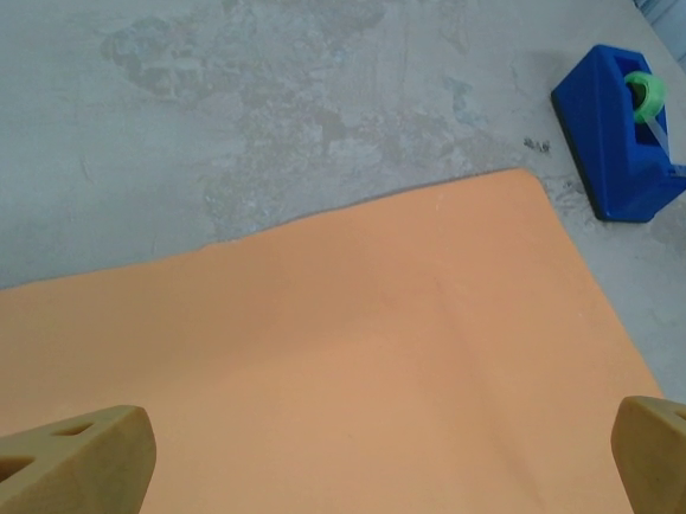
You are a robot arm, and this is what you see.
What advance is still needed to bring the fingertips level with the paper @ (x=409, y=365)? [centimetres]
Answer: 16 cm
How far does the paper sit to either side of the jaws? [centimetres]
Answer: 2 cm to the right
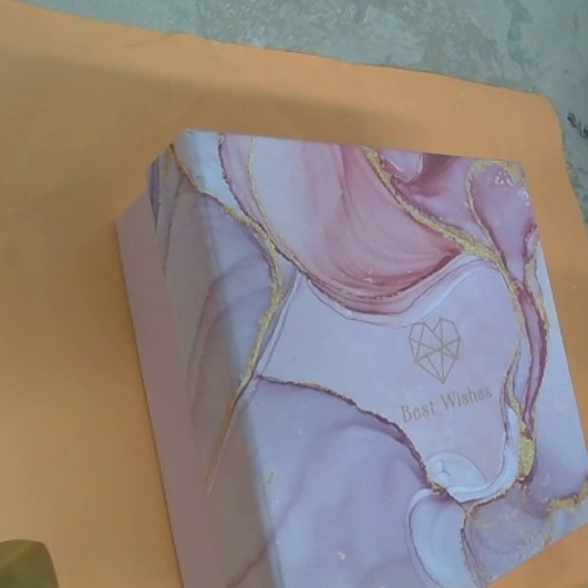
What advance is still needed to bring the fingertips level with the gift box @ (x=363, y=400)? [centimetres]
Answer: 8 cm
